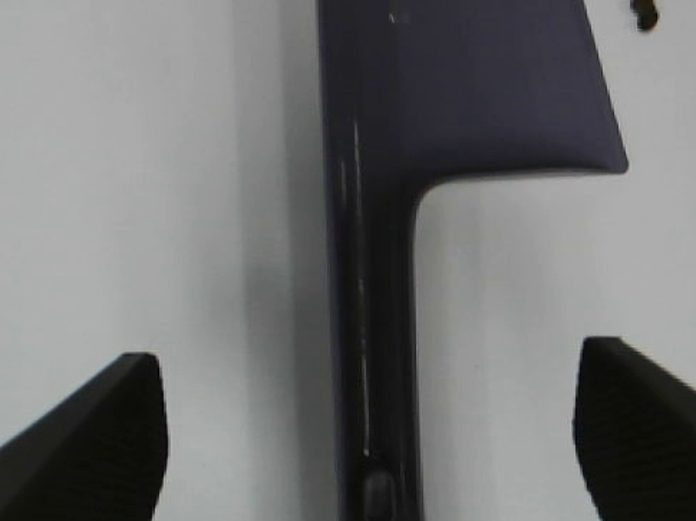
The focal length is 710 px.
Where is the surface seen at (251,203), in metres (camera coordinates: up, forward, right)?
(0.019, 0.236, -0.032)

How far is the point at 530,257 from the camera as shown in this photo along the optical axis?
0.245 metres

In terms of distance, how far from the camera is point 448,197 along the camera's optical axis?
241mm

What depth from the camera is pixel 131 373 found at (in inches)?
4.23

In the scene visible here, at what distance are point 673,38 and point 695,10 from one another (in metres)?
0.012

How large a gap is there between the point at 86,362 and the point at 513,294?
0.143 m

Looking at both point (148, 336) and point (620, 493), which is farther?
point (148, 336)

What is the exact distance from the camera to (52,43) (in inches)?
8.93

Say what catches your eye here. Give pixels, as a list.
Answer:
- dustpan handle (373, 371)

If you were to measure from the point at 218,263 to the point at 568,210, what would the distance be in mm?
121

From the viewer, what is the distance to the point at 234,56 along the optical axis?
0.231m

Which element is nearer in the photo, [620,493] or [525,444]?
[620,493]

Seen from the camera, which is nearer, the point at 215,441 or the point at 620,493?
the point at 620,493

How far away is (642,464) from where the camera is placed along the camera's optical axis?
0.324 feet

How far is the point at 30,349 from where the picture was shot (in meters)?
0.234

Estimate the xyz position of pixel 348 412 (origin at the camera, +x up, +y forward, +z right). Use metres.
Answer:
(-0.050, 0.239, 0.000)

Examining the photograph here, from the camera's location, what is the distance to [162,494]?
0.242 metres

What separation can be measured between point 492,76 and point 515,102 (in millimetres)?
12
